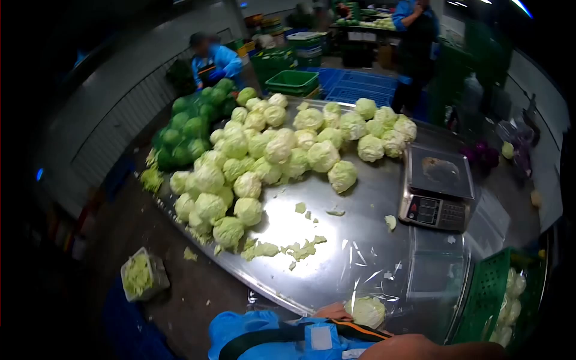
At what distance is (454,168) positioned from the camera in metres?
0.60

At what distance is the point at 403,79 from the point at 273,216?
191.5 centimetres

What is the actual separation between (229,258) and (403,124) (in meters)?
1.03

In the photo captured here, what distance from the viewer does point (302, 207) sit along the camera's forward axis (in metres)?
0.77

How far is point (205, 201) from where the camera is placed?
2.146 feet

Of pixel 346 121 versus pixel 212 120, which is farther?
pixel 212 120

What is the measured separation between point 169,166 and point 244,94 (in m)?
0.78

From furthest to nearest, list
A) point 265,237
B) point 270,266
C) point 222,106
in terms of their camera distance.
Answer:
1. point 222,106
2. point 265,237
3. point 270,266

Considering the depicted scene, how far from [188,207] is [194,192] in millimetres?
123

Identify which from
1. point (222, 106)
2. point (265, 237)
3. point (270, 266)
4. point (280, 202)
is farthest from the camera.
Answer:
point (222, 106)

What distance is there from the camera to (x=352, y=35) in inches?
171.63

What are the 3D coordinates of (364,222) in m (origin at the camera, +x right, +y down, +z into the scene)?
(0.278, 0.191, 0.683)

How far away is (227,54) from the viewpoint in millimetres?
1486

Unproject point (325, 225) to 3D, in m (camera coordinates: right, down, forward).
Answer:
(0.124, 0.204, 0.709)

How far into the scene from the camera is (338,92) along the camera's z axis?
2742 millimetres

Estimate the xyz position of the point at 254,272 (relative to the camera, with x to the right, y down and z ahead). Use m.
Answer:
(-0.154, 0.381, 0.637)

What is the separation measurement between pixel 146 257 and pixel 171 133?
4.646 feet

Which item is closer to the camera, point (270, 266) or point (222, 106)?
point (270, 266)

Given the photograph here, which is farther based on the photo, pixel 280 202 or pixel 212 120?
pixel 212 120

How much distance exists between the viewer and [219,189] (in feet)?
2.35

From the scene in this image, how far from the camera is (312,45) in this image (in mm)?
3747

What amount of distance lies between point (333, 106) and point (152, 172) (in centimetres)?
135.1

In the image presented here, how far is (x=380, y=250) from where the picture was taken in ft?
1.96
